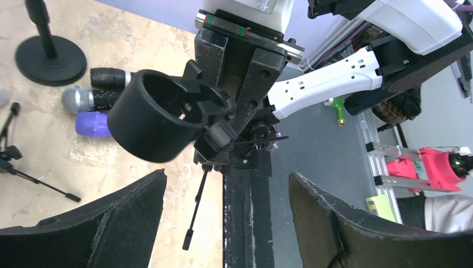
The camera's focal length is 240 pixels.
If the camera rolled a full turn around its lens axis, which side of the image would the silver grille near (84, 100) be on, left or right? left
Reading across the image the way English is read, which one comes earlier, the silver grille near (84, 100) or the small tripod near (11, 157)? the small tripod
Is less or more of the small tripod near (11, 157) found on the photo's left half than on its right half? more
